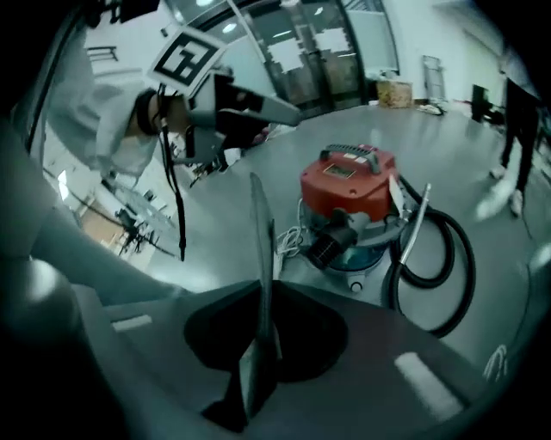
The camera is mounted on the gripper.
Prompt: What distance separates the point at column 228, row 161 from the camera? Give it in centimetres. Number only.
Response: 203.9

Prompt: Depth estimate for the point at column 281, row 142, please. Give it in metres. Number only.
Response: 1.821

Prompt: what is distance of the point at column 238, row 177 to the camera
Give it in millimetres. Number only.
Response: 1645

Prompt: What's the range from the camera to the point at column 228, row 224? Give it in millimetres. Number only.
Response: 1100

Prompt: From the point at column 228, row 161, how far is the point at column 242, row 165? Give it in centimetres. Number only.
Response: 38.0

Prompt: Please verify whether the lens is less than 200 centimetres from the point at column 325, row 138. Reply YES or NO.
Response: YES

